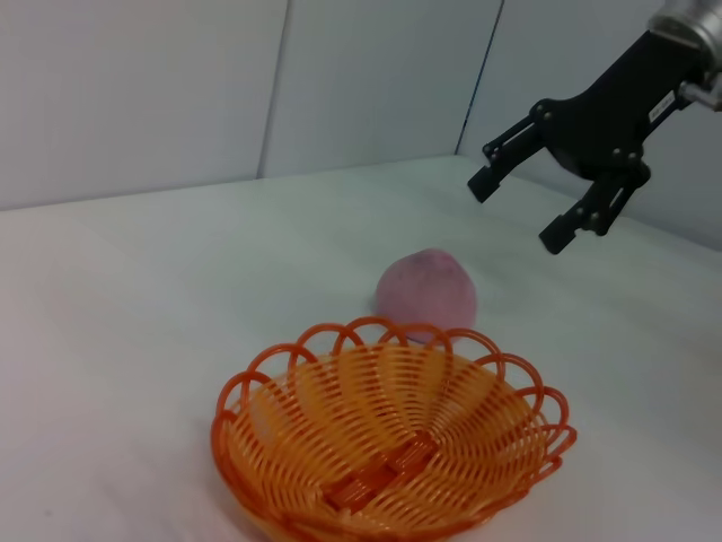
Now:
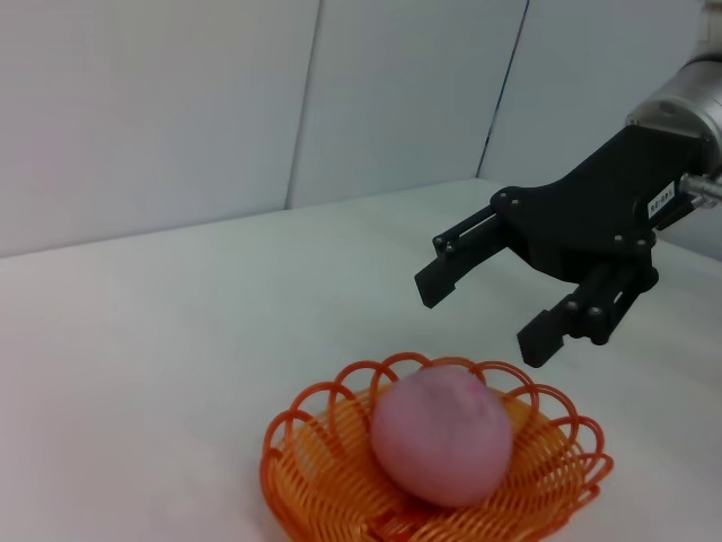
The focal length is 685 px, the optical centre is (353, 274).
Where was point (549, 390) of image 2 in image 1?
[516, 359]
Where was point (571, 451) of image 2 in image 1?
[534, 421]
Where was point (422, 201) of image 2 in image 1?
[398, 176]
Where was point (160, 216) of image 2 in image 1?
[125, 177]
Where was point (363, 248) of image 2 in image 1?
[336, 220]
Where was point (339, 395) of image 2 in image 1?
[300, 358]
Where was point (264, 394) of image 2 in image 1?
[224, 358]
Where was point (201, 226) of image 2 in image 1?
[168, 190]
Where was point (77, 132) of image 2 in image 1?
[37, 83]
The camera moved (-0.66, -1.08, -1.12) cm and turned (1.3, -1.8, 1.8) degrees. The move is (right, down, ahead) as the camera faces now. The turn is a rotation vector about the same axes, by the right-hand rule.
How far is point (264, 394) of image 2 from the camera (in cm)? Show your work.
Same point in image 1: (224, 358)
Lens distortion: small
With the camera's turn undone = (224, 358) rotated by (-1.3, 1.8, -1.8) degrees = (249, 377)
Shift in y = 377 - 394 = -17 px
Pixels from centre = 377 - 274 = 103 px
Depth = (focal length * move down - pixels from centre * move ahead) / shift = (685 * (-1.08) - 103 * (-1.12)) / (-17) = (-739.8 - (-115.36)) / (-17) = -624.44 / (-17) = 36.7 cm
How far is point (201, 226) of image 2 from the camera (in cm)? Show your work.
Same point in image 1: (168, 190)
Lens distortion: small
With the camera's turn undone = (168, 190) rotated by (-1.3, 1.8, -1.8) degrees = (189, 212)
Shift in y = 212 - 226 = -14 px
Pixels from centre = 212 - 274 = -62 px
Depth = (focal length * move down - pixels from centre * move ahead) / shift = (685 * (-1.08) - (-62) * (-1.12)) / (-14) = (-739.8 - 69.44) / (-14) = -809.24 / (-14) = 57.8 cm
